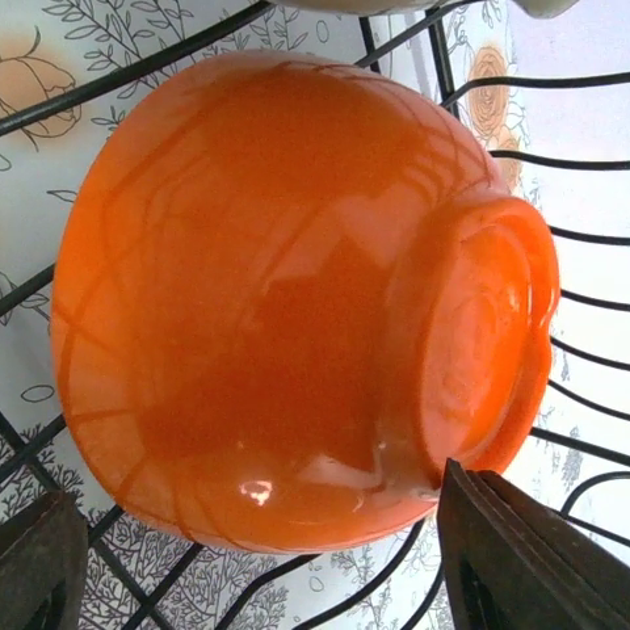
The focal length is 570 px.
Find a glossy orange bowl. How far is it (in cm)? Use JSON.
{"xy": [281, 302], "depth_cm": 8.6}
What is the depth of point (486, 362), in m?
0.104
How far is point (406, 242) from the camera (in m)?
0.088
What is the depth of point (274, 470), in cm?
9.2
